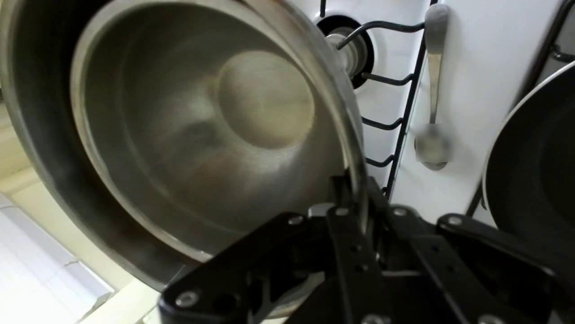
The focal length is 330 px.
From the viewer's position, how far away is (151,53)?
19.9 centimetres

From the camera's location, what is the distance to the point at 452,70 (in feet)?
1.160

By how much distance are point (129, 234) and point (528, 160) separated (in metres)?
0.385

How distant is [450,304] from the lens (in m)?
0.076

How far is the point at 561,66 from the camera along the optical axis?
299 mm

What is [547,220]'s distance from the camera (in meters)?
0.359

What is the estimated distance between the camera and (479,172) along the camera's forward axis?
0.389 metres

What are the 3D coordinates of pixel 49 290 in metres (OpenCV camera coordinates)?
(-0.662, 0.350, 0.906)

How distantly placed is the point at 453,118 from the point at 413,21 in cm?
11.7

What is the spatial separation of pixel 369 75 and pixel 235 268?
1.152 ft

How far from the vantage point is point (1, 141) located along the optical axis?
1.254m

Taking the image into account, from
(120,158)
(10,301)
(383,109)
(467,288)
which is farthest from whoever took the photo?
(10,301)

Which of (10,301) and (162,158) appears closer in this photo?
(162,158)

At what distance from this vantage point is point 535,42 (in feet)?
0.986

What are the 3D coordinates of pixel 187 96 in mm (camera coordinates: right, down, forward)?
(-70, -46, 226)

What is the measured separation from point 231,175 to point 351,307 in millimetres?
184

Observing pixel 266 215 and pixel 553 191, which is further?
pixel 553 191

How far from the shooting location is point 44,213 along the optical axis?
1115 millimetres

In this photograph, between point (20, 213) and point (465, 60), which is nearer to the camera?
point (465, 60)

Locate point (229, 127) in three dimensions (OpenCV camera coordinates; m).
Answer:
(-0.045, -0.026, 0.243)

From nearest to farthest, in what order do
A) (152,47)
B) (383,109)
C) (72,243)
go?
(152,47) < (383,109) < (72,243)

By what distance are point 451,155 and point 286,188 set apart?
0.259 metres

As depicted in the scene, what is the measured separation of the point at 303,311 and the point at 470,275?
1.76 inches
